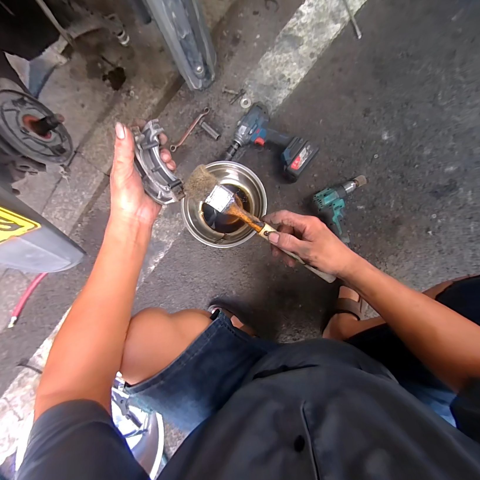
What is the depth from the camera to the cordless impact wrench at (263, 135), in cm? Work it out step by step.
Edges: (236, 125), (302, 172)
True span across the view ≈ 25.2 cm
Span in the image = √((302 − 236)² + (172 − 125)²) = 81 px
Focal length ≈ 210 px
Distance from the camera = focal length × true span / span in the image = 210 × 25.2 / 81 = 65.3 cm
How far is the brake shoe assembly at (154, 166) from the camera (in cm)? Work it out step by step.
Edges: (145, 124), (173, 203)
True span across the view ≈ 12.3 cm
Span in the image = √((173 − 145)² + (203 − 124)²) = 84 px
Distance from the camera = focal length × true span / span in the image = 210 × 12.3 / 84 = 30.8 cm
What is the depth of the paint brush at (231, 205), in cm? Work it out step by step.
Edges: (196, 168), (331, 283)
True span across the view ≈ 28.0 cm
Span in the image = √((331 − 196)² + (283 − 168)²) = 177 px
Distance from the camera = focal length × true span / span in the image = 210 × 28.0 / 177 = 33.2 cm
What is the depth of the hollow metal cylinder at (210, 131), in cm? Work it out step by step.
Edges: (200, 122), (219, 138)
True span across the view ≈ 8.2 cm
Span in the image = √((219 − 200)² + (138 − 122)²) = 25 px
Distance from the camera = focal length × true span / span in the image = 210 × 8.2 / 25 = 68.9 cm
